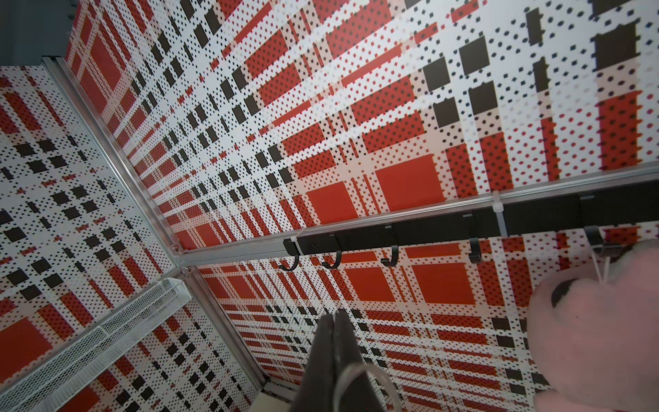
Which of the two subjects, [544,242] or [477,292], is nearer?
[544,242]

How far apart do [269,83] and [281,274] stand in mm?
339

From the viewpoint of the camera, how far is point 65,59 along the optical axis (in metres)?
0.51

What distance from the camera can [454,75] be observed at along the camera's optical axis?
0.21 metres

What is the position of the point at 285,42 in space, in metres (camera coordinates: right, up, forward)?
(-0.054, 0.173, 0.266)

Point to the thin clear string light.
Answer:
[356,368]

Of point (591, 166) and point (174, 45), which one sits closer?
point (591, 166)

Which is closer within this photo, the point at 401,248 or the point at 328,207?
the point at 401,248

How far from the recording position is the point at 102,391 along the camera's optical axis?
1.605 feet

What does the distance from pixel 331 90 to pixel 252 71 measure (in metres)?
0.12

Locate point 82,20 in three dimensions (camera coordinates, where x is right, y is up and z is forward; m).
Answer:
(-0.454, 0.309, 0.419)

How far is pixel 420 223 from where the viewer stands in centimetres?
24.9

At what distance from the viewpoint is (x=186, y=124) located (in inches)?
16.02

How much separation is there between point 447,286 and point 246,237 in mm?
376

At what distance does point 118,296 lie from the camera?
53.7 centimetres

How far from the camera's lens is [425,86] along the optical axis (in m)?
0.23

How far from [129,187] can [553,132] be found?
0.78 metres

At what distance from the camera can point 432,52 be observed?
21.1 cm
